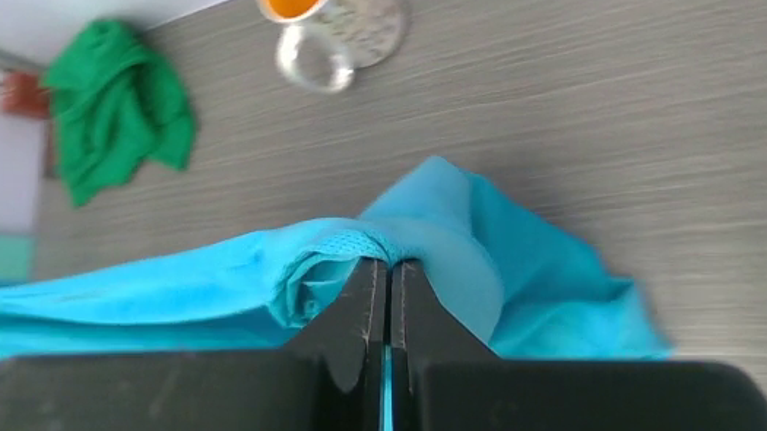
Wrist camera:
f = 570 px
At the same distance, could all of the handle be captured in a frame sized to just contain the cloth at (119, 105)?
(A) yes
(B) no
A
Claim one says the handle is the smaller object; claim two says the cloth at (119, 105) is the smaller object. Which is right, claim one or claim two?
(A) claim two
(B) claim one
B
